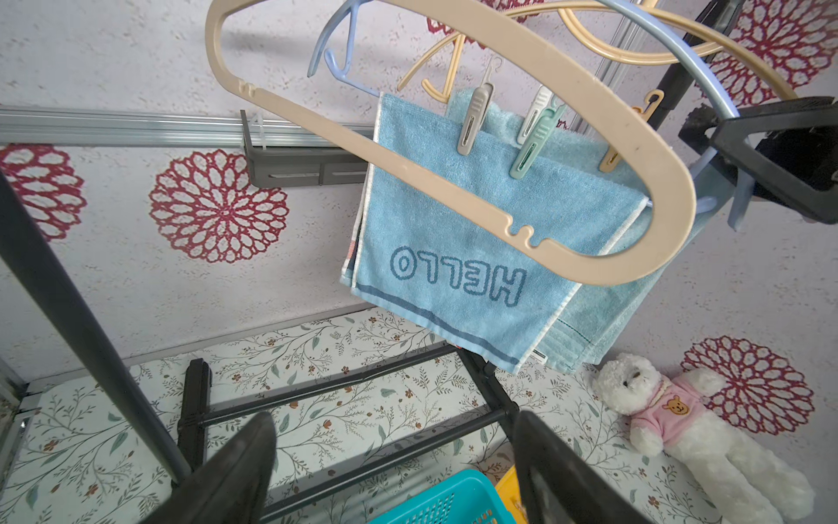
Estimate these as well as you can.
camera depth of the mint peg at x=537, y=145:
269 mm
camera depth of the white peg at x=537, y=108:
271 mm
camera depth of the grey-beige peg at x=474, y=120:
285 mm
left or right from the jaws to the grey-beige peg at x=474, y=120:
right
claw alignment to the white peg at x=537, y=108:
right by 129 mm, then up by 83 mm
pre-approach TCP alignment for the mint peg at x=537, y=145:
right by 128 mm, then up by 54 mm
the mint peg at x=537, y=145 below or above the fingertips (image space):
above
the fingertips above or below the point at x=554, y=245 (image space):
below
